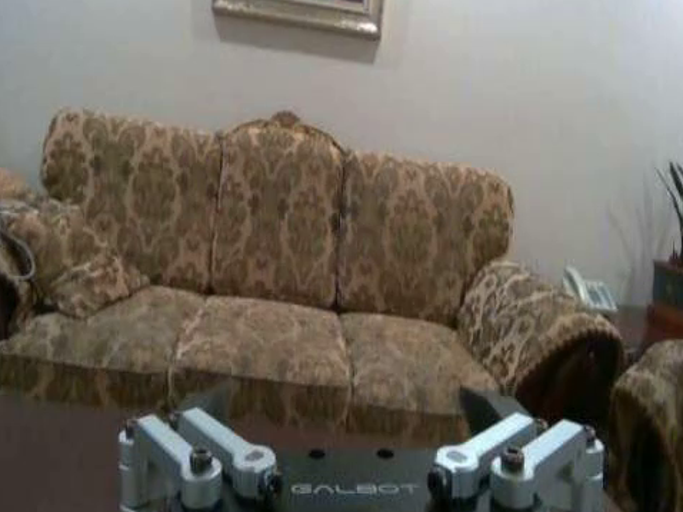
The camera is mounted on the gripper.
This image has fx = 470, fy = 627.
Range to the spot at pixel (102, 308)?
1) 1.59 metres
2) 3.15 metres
1
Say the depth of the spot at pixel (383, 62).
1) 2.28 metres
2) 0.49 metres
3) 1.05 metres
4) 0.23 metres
1
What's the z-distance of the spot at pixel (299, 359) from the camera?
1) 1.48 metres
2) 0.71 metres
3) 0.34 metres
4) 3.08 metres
1
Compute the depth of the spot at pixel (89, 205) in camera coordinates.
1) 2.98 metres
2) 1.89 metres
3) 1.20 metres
2
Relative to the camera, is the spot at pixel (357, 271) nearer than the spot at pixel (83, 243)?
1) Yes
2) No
2
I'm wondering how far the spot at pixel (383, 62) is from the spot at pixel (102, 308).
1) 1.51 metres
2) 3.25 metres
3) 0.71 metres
1
